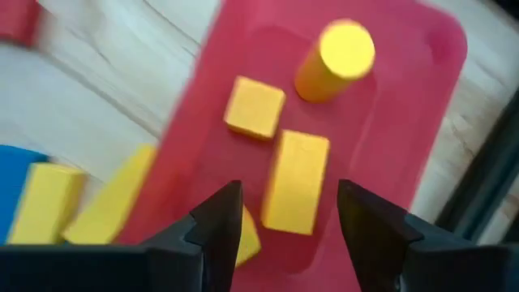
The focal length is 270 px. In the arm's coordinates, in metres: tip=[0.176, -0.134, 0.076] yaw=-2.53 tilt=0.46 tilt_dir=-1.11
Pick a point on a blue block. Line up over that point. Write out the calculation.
Blue block: pixel (17, 157)
Going straight down, the gripper lands at: (275, 187)
Gap right in the image ≈ -0.159 m
Gap up in the image ≈ 0.017 m
Image right, in the arm's axes = (cos(yaw), sin(yaw)) = (cos(-2.53), sin(-2.53)) = (-0.819, -0.574)
Image up, in the arm's axes = (-sin(yaw), cos(yaw)) = (0.574, -0.819)
Move = gap right * image right + gap up * image up = -0.159 * (-0.819, -0.574) + 0.017 * (0.574, -0.819) = (0.140, 0.077) m
Target = tip + move = (0.176, -0.134) + (0.140, 0.077) = (0.316, -0.057) m
Length of the move = sqrt(0.140^2 + 0.077^2) = 0.160 m
Already lined up (within 0.02 m)? 0.160 >= 0.02, so no
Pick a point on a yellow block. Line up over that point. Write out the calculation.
Yellow block: pixel (290, 203)
Going straight down, the gripper lands at: (275, 187)
Gap right in the image ≈ 0.009 m
Gap up in the image ≈ -0.009 m
Image right, in the arm's axes = (cos(yaw), sin(yaw)) = (cos(-2.53), sin(-2.53)) = (-0.819, -0.574)
Image up, in the arm's axes = (-sin(yaw), cos(yaw)) = (0.574, -0.819)
Move = gap right * image right + gap up * image up = 0.009 * (-0.819, -0.574) + (-0.009) * (0.574, -0.819) = (-0.013, 0.002) m
Target = tip + move = (0.176, -0.134) + (-0.013, 0.002) = (0.163, -0.132) m
Length of the move = sqrt((-0.013)^2 + 0.002^2) = 0.013 m
Already lined up (within 0.02 m)? 0.013 < 0.02, so yes
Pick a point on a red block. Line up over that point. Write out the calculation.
Red block: pixel (22, 19)
Going straight down, the gripper lands at: (275, 187)
Gap right in the image ≈ -0.160 m
Gap up in the image ≈ 0.104 m
Image right, in the arm's axes = (cos(yaw), sin(yaw)) = (cos(-2.53), sin(-2.53)) = (-0.819, -0.574)
Image up, in the arm's axes = (-sin(yaw), cos(yaw)) = (0.574, -0.819)
Move = gap right * image right + gap up * image up = -0.160 * (-0.819, -0.574) + 0.104 * (0.574, -0.819) = (0.191, 0.007) m
Target = tip + move = (0.176, -0.134) + (0.191, 0.007) = (0.367, -0.127) m
Length of the move = sqrt(0.191^2 + 0.007^2) = 0.191 m
Already lined up (within 0.02 m)? 0.191 >= 0.02, so no
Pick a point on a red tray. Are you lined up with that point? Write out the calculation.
Red tray: pixel (379, 122)
Going straight down, the gripper lands at: (275, 187)
Gap right in the image ≈ 0.081 m
Gap up in the image ≈ 0.047 m
Image right, in the arm's axes = (cos(yaw), sin(yaw)) = (cos(-2.53), sin(-2.53)) = (-0.819, -0.574)
Image up, in the arm's axes = (-sin(yaw), cos(yaw)) = (0.574, -0.819)
Move = gap right * image right + gap up * image up = 0.081 * (-0.819, -0.574) + 0.047 * (0.574, -0.819) = (-0.039, -0.085) m
Target = tip + move = (0.176, -0.134) + (-0.039, -0.085) = (0.137, -0.219) m
Length of the move = sqrt((-0.039)^2 + (-0.085)^2) = 0.094 m
Lined up (within 0.02 m)? 0.094 >= 0.02, so no
